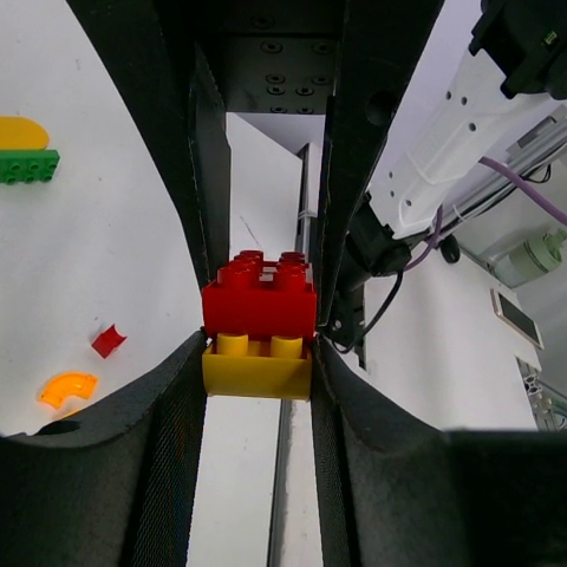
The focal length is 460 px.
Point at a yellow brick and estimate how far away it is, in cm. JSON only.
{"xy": [255, 372], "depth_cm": 13.1}
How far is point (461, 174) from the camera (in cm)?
42.3
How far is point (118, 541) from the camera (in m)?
0.069
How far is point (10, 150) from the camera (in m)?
0.390
